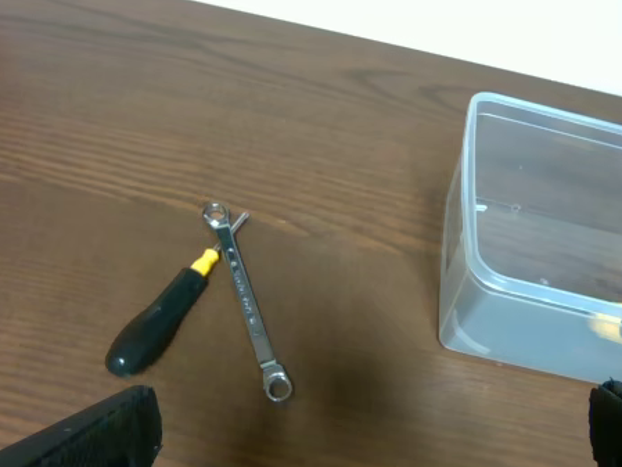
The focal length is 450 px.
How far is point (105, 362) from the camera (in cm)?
25.9
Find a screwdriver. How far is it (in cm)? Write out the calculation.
Location: (141, 342)
Endpoints: (115, 373), (219, 251)
Size in the image = sqrt((219 - 115)**2 + (373 - 251)**2) = 160 px
True size ~ 10.3 cm
Distance from the camera = focal length * true size / size in the image = 450 * 10.3 / 160 = 29.0 cm
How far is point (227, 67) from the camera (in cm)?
51.1
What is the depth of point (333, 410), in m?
0.27
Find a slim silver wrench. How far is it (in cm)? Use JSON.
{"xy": [277, 381], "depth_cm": 27.5}
